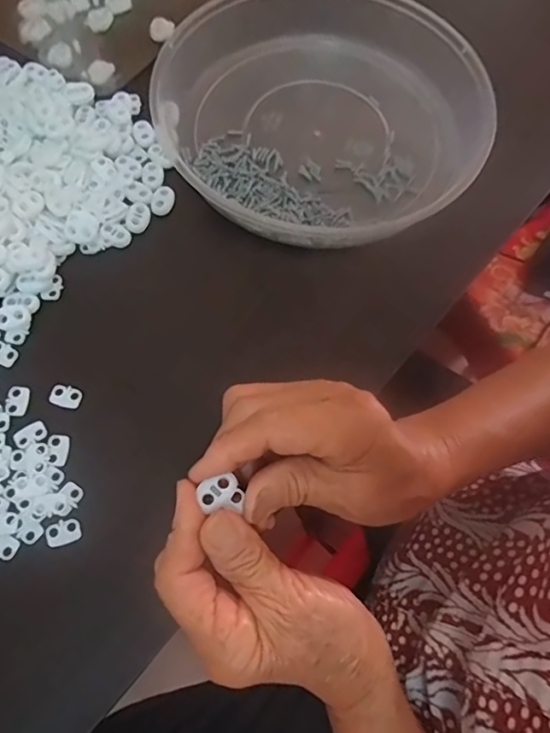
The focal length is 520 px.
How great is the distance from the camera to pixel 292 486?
24.1 cm

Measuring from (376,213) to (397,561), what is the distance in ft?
0.824

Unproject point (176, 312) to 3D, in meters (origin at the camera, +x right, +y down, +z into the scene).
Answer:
(-0.066, -0.035, 0.351)

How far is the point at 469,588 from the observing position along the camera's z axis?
1.022ft

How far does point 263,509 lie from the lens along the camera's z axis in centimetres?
23.4

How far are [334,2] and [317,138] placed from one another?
0.119m

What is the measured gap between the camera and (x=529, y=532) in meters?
0.318

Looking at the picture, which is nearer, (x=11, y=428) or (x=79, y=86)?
(x=11, y=428)

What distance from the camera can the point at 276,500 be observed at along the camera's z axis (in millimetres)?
237

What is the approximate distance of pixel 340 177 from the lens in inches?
15.64

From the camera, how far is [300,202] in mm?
385

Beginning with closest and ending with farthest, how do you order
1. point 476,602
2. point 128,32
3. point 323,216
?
point 476,602, point 323,216, point 128,32

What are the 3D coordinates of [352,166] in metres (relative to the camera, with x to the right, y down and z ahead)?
(0.056, -0.146, 0.401)

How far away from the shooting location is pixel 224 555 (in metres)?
0.226

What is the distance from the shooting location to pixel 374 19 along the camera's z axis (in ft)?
1.438

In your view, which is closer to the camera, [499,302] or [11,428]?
[11,428]

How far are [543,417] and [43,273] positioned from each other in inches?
12.21

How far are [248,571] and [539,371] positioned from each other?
20.8 centimetres

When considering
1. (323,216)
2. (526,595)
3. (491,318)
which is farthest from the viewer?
(491,318)

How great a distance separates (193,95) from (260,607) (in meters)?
0.372

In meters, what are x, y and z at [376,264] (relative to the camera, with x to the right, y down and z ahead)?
(0.070, -0.070, 0.372)

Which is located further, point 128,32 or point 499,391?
point 128,32

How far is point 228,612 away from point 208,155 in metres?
0.317
